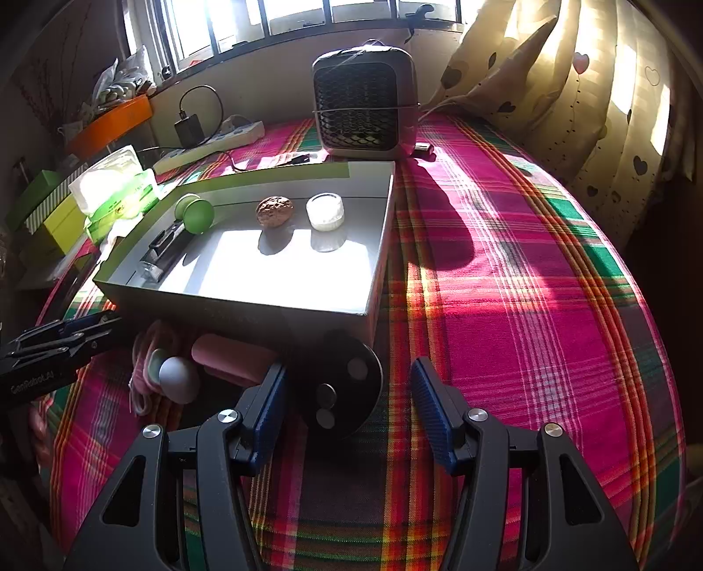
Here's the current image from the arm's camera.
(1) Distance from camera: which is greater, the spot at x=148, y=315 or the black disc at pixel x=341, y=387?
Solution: spot at x=148, y=315
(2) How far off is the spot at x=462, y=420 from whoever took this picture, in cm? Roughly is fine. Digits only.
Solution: 7
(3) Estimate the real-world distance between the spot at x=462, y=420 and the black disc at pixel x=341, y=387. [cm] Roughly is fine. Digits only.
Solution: 5
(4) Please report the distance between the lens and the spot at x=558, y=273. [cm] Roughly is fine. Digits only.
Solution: 15
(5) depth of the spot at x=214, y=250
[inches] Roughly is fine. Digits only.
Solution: 8
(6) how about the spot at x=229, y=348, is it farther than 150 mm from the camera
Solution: no
